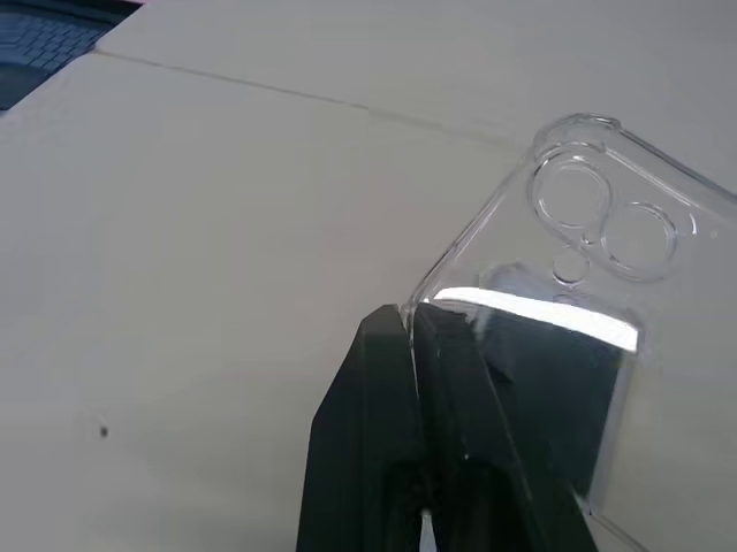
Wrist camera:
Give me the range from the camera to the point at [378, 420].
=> The depth is 2.4 inches.
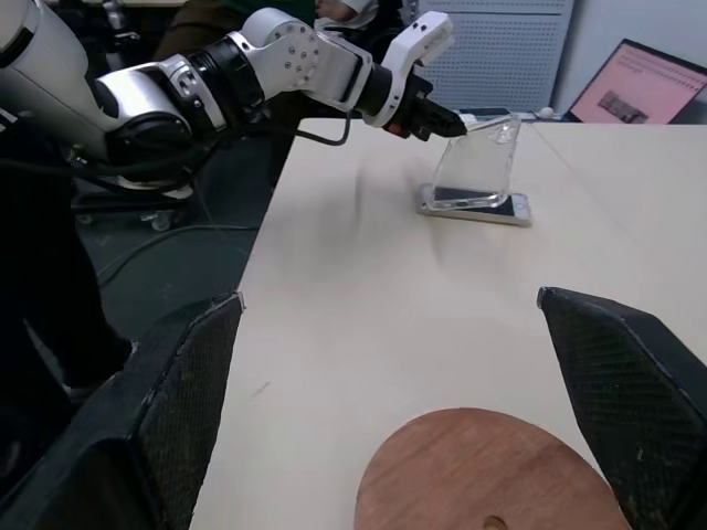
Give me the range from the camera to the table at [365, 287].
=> The depth is 14.7 inches.
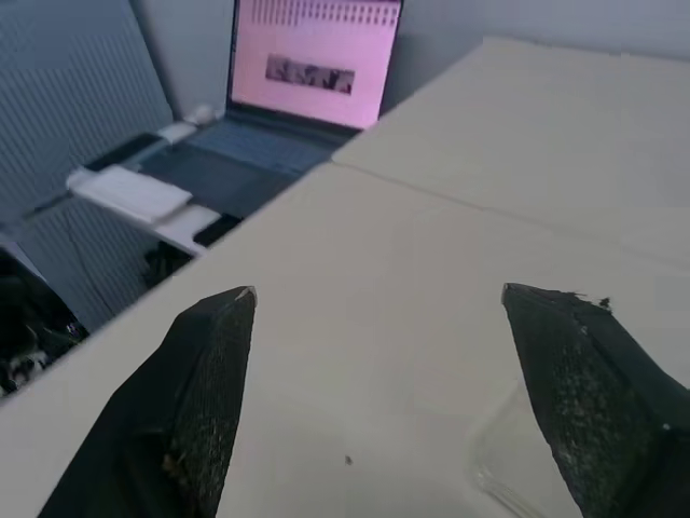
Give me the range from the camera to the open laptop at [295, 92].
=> The depth is 31.2 inches.
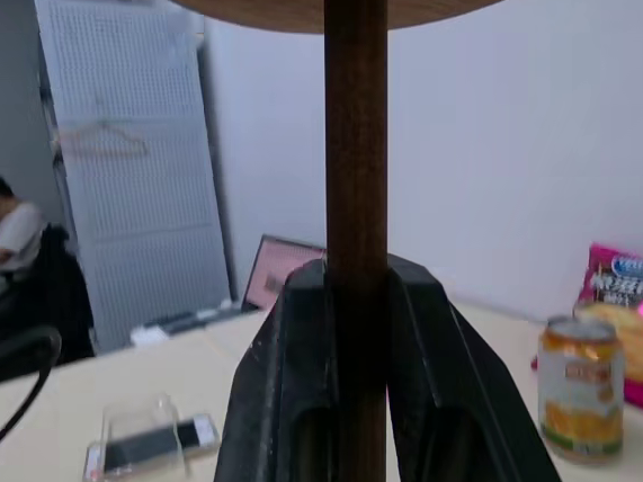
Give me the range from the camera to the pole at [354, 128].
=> The depth is 3.1 inches.
